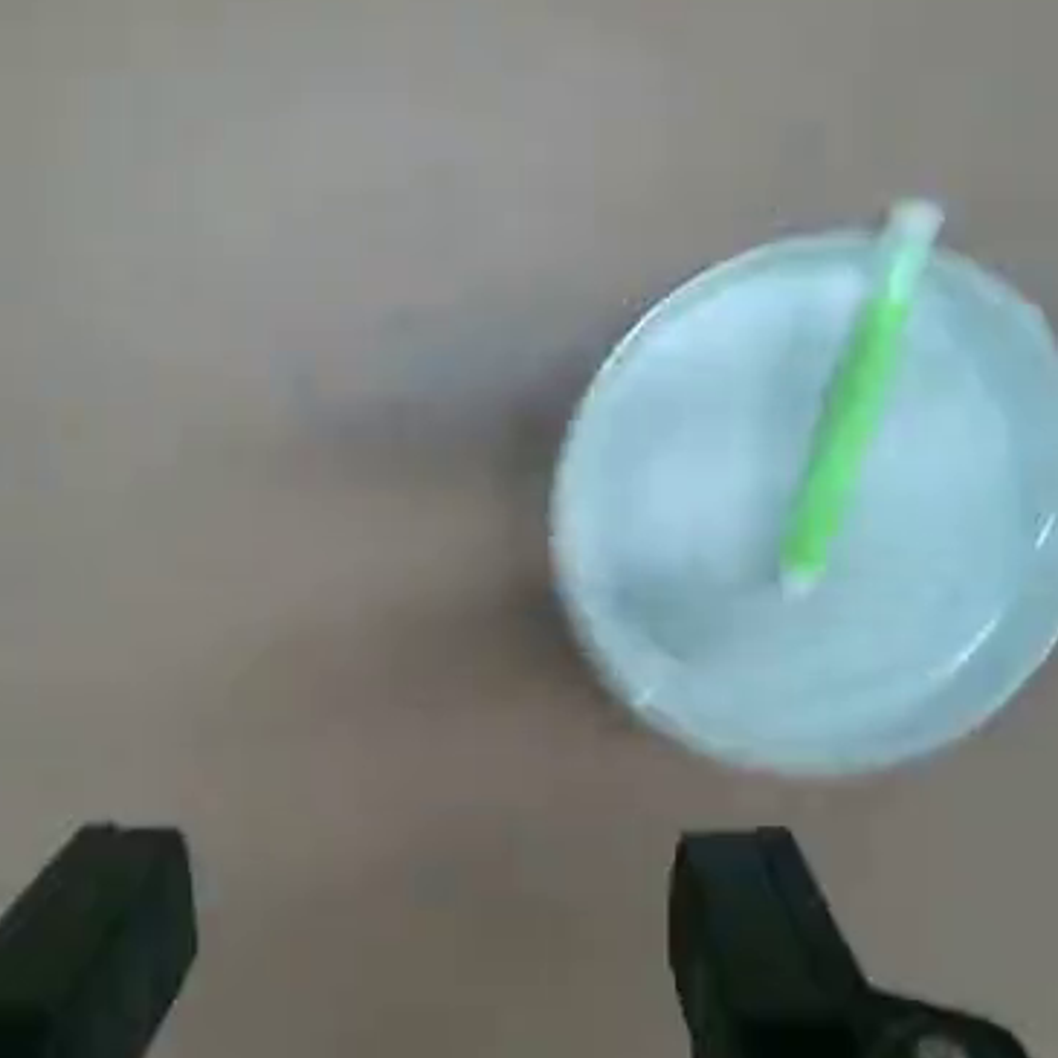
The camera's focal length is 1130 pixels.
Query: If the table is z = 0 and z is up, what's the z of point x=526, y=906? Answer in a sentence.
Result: Its height is 0.000 m.
